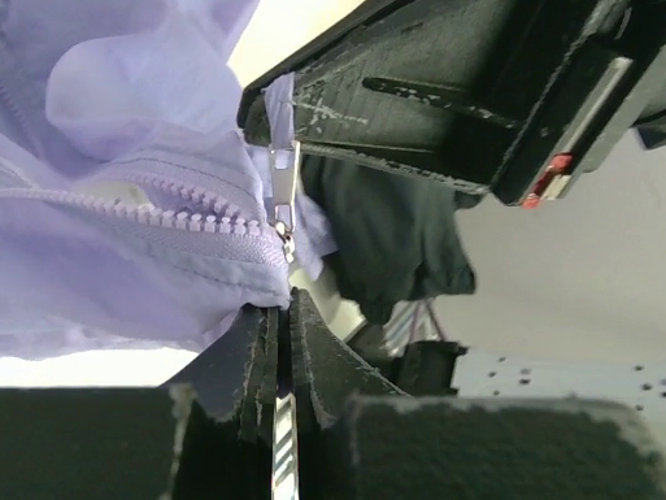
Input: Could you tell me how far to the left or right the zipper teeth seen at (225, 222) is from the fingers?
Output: left 1.4 centimeters
